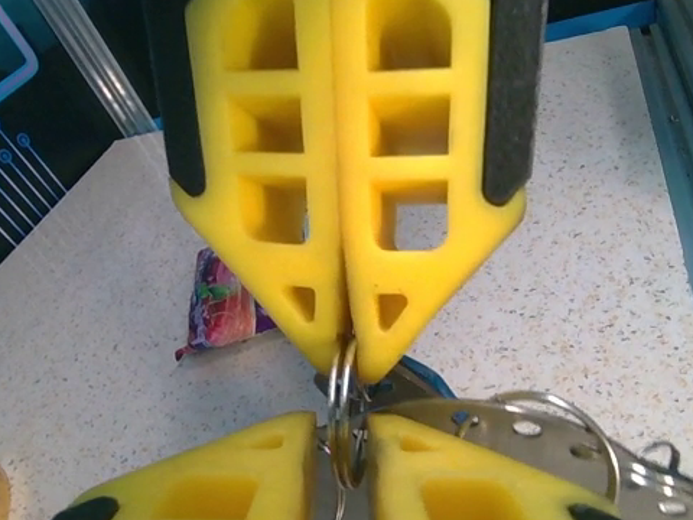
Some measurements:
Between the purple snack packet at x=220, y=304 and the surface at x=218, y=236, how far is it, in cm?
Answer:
33.6
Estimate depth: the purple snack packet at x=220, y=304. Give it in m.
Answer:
0.407
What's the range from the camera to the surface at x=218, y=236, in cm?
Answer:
8.1
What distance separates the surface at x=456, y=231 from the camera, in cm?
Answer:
7.5
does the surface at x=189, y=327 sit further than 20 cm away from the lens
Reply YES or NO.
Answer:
YES.
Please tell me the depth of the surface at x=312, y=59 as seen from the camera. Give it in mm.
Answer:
70
